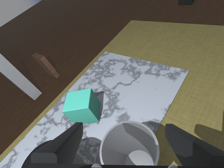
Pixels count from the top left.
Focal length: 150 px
[request] Along the approach vector, what's the offset from the TCP to the block, in centimetres? Leave out the unit.
[reply] 16.2
[request] Along the approach vector, what's the offset from the TCP to the cup, in centimetres? Leave out the unit.
[reply] 11.6
[request] Does the block lie on the left-hand or right-hand side of the gripper?
[reply] left
[request] Which way should I jog the tool to line it up with the cup, left or right?
[reply] right
